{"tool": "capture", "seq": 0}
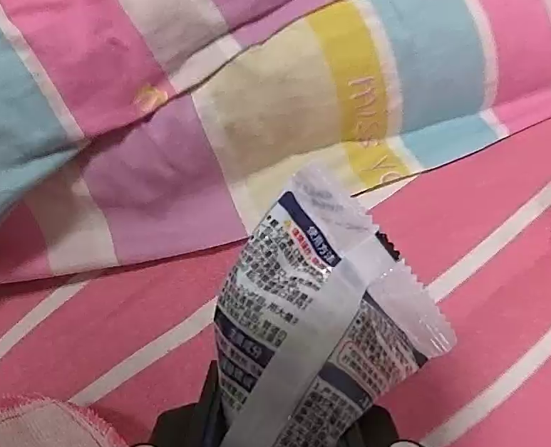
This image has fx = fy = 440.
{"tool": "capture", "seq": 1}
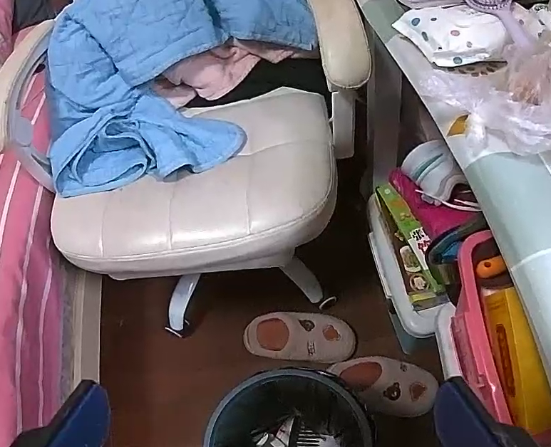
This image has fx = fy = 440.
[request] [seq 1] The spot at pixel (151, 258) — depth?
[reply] about 671 millimeters
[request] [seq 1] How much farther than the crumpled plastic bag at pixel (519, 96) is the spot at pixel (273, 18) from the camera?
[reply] about 417 millimeters
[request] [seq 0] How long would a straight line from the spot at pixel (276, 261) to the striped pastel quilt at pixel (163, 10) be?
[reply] about 178 millimeters
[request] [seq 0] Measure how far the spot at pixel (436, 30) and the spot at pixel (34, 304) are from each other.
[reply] about 302 millimeters
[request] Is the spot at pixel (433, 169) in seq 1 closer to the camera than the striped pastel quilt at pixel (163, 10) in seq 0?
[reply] nope
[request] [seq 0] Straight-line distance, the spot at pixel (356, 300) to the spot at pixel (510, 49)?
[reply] about 252 millimeters
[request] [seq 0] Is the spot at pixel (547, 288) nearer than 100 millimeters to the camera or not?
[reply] nope
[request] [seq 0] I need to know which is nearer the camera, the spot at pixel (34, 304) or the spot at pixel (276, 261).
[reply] the spot at pixel (276, 261)
